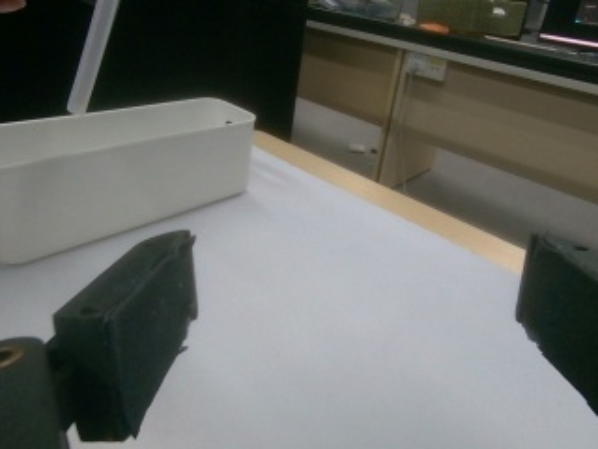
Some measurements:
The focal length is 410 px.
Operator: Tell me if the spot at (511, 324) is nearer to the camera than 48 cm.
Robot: yes
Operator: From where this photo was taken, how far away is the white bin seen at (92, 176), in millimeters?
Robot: Depth: 361 mm.
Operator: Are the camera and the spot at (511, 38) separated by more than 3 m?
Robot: no
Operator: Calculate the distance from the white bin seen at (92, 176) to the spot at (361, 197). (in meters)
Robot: approx 0.309 m
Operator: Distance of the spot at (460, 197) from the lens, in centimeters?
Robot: The camera is 216.5 cm from the spot at (460, 197).
